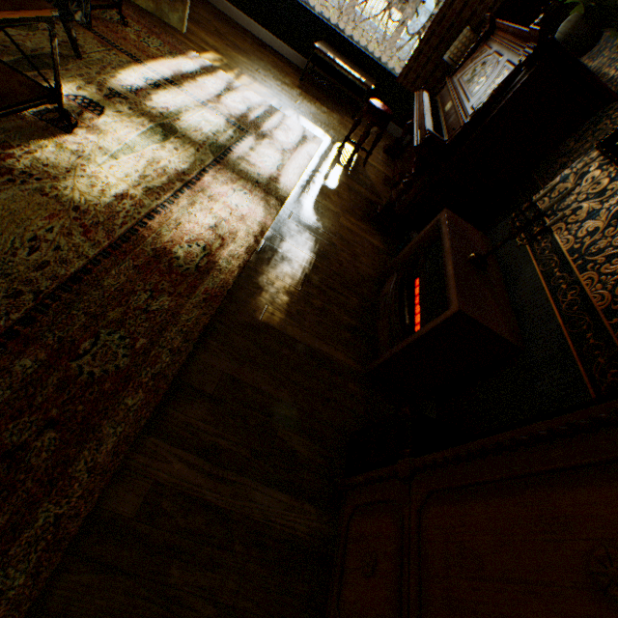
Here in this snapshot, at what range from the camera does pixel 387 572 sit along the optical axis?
3.90 feet

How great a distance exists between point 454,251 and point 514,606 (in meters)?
1.81

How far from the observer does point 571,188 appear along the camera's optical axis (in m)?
1.72

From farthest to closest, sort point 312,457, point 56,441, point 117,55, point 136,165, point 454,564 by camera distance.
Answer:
point 117,55 > point 136,165 > point 312,457 > point 56,441 > point 454,564

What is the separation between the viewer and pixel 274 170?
129 inches

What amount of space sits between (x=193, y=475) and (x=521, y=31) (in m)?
4.50

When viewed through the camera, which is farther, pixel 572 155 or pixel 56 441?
pixel 572 155

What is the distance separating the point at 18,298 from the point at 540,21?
18.6 feet

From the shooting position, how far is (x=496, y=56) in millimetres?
3410

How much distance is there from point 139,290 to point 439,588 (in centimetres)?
193

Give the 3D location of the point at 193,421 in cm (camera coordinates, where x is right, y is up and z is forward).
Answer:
(-60, -59, 161)

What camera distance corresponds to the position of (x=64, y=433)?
1.31 meters

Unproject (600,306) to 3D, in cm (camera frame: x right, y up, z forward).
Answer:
(148, 1, 157)

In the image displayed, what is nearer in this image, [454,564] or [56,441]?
[454,564]

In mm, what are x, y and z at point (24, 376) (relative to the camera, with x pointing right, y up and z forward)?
(-1248, -295, 1356)

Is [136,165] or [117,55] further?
[117,55]

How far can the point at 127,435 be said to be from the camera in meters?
1.41

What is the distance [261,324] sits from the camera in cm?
214

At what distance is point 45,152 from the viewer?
2059 mm

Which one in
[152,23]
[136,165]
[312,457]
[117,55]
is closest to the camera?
[312,457]

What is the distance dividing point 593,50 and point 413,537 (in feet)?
16.2

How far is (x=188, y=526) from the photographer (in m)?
1.37

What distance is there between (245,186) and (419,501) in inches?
108
